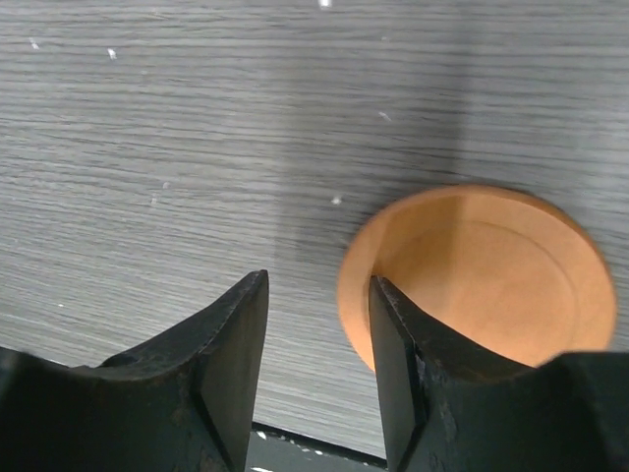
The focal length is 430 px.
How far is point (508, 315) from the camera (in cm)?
14.1
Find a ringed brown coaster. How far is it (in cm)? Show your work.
Pixel: (482, 251)
Opposite edges: (339, 278), (608, 273)
Span in the image = √((608 - 339)² + (278 - 273)²) = 269 px
Real span ≈ 8.5 cm
Depth = focal length · real span / span in the image = 430 · 8.5 / 269 = 13.6 cm
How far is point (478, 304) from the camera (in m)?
0.143
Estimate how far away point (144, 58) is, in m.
0.147
